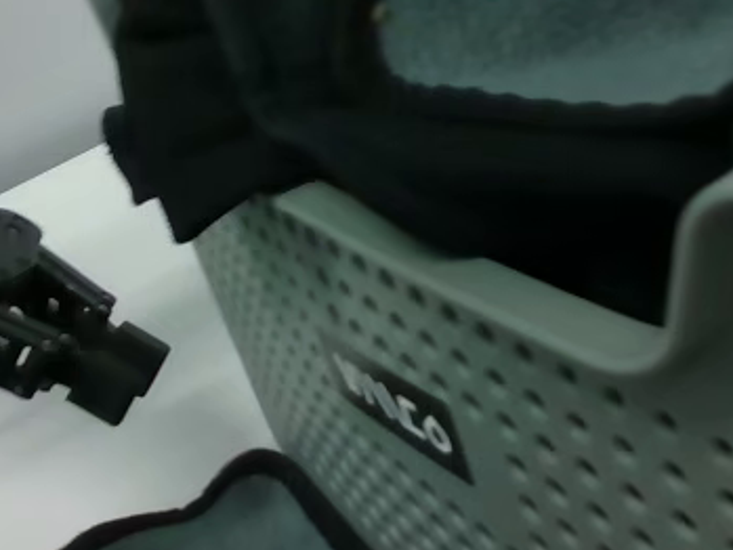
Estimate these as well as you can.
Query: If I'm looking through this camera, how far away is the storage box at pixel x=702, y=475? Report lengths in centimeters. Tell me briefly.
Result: The estimated depth of the storage box at pixel x=702, y=475 from the camera is 19.8 centimeters.
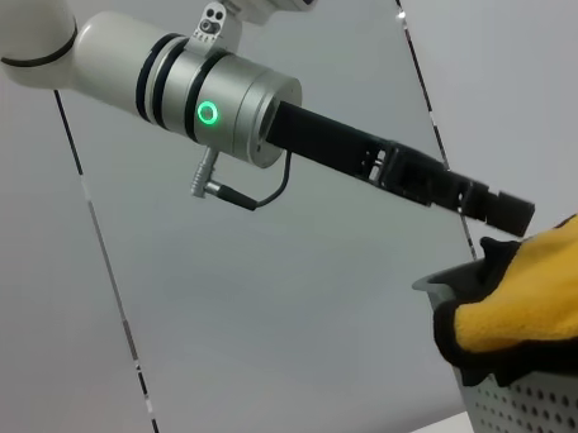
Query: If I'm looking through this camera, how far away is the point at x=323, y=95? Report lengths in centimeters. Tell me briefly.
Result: The estimated depth of the point at x=323, y=95 from the camera is 85.6 centimeters.
